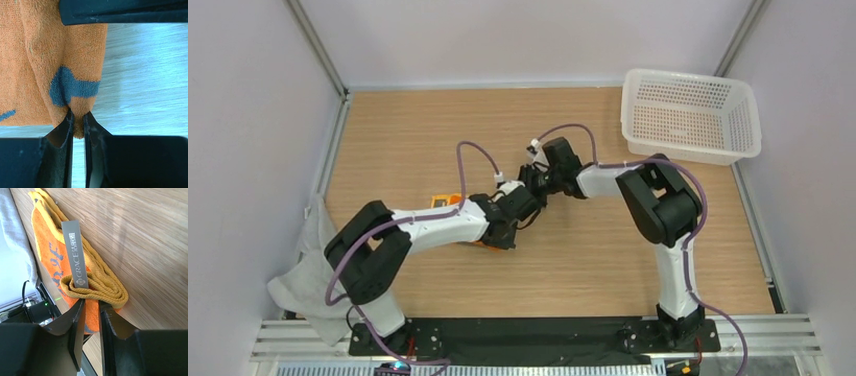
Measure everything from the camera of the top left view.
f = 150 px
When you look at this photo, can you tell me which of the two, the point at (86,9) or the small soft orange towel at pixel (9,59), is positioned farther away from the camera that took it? The small soft orange towel at pixel (9,59) is the farther one.
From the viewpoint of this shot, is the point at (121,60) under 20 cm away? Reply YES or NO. YES.
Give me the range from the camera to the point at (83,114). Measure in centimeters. The camera is 13.2 cm from the point at (83,114).
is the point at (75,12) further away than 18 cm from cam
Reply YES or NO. NO.
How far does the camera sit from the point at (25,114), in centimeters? That's 14.3 cm.
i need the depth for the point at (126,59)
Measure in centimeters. That's 13.2 cm.
